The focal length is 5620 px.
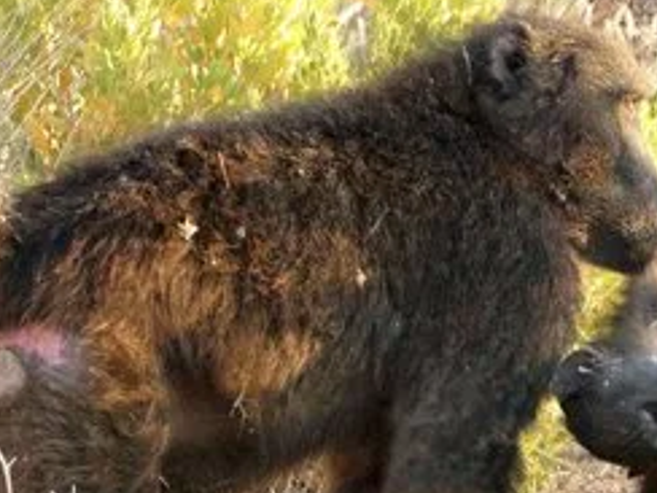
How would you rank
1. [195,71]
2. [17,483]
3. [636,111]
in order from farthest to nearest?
[195,71] → [636,111] → [17,483]

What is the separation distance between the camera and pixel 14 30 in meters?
14.3

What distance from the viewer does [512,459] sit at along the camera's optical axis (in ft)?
32.9

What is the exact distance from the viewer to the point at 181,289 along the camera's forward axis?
9.62m

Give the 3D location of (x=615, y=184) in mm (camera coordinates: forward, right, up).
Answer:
(10751, 548, 118)

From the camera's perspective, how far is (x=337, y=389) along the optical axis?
9966 millimetres

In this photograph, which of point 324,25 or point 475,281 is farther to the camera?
point 324,25

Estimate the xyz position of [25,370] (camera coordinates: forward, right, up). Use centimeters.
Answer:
(934, -50, -21)

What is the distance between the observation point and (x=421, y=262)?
33.2 feet

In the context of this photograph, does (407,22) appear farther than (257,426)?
Yes

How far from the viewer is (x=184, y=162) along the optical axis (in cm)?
990

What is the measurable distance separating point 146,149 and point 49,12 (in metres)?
4.11

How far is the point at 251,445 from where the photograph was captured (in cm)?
1000

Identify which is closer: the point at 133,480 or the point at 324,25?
the point at 133,480

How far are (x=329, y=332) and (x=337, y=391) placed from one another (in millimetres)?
147

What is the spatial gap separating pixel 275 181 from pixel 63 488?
3.14ft

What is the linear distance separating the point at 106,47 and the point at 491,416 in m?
3.21

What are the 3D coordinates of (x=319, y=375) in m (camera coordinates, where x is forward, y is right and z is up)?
(9.90, -0.02, -0.23)

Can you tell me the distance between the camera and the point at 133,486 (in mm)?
9355

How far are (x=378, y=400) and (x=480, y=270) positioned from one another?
0.98ft

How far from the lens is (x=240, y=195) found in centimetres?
985

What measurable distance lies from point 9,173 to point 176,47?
857 mm

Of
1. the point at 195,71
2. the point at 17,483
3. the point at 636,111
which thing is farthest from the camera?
the point at 195,71
